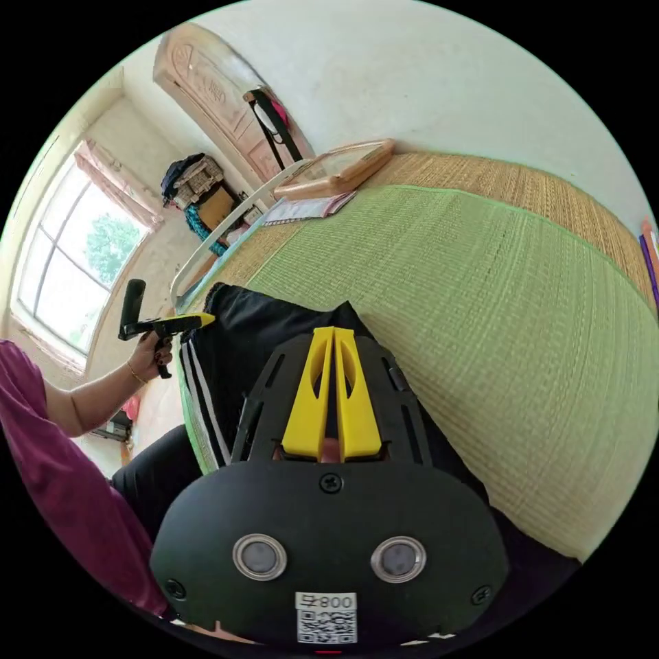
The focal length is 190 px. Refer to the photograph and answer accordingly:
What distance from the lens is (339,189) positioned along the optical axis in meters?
0.524

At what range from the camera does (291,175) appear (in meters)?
0.732

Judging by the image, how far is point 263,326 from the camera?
38.3 centimetres

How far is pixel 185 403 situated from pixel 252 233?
0.753m

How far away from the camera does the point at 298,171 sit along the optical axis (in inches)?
28.59

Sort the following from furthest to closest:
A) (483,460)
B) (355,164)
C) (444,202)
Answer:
(355,164) → (444,202) → (483,460)

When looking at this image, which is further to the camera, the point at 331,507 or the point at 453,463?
the point at 453,463

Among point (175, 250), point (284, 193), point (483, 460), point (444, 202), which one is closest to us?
point (483, 460)

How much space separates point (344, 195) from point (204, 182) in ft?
6.999

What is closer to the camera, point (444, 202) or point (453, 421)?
point (453, 421)

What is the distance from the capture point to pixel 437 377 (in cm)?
23.1

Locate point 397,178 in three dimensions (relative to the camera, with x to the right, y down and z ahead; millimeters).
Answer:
(215, -514, 486)

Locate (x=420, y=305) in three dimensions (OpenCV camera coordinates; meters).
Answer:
(0.140, -0.047, 0.286)

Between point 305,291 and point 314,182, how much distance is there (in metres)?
0.445

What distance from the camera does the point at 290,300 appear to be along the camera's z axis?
16.90 inches

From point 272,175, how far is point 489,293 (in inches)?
79.99

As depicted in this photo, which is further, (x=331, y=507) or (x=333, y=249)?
(x=333, y=249)

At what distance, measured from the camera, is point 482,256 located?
0.875ft

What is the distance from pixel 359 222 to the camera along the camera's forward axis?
457 millimetres

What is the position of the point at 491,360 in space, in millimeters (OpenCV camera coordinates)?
(214, 34, 204)

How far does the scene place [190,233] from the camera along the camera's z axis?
91.04 inches

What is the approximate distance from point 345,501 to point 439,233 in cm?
43.7

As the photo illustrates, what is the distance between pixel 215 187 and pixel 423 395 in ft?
9.046
